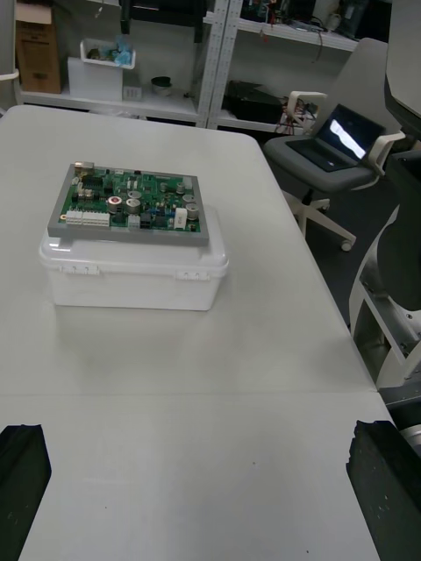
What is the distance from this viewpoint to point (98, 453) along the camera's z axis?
377 mm

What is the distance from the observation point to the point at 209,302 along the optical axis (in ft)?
1.717

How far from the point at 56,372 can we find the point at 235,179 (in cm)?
65.6

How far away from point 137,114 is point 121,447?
8.674 feet

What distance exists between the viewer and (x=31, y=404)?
15.78 inches

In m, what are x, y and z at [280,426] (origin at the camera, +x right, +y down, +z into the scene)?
(0.093, 0.188, 0.436)

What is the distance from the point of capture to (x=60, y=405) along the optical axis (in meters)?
0.406

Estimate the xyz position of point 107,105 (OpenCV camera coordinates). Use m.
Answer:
(-0.728, -1.266, 2.486)

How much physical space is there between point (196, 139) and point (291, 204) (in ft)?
3.318

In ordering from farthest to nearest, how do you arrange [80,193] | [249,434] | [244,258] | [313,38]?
1. [313,38]
2. [244,258]
3. [80,193]
4. [249,434]

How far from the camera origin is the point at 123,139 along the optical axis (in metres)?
0.943

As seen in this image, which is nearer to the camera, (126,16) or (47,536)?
(47,536)

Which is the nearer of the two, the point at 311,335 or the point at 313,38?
the point at 311,335

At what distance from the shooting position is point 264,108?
2.677 meters

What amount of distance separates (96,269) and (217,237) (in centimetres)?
17.9

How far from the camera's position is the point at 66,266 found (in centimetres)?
43.5

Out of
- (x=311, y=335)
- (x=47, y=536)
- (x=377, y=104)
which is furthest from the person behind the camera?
(x=377, y=104)

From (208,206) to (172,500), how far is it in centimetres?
41.0

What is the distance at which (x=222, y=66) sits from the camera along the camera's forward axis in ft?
8.006

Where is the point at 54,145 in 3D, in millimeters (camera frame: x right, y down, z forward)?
(-379, -334, 849)

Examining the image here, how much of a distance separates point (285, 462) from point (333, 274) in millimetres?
1489

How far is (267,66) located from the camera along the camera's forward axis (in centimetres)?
280.4

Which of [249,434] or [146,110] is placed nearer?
[249,434]
